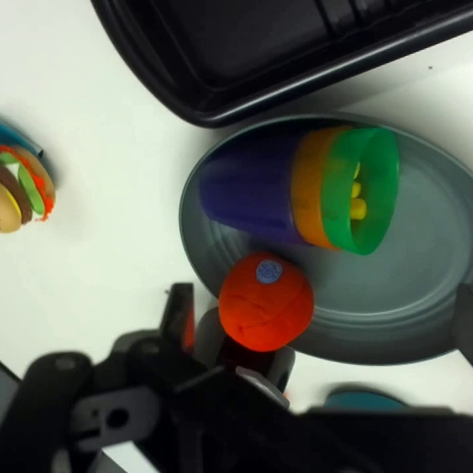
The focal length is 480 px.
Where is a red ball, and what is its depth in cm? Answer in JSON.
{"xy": [266, 303], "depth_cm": 38.5}
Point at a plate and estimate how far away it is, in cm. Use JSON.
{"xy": [443, 230], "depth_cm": 34.5}
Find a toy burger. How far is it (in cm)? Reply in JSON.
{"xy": [4, 191], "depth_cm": 42.8}
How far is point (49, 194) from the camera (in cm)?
46.2
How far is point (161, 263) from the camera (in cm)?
51.4
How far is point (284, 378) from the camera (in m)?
0.47
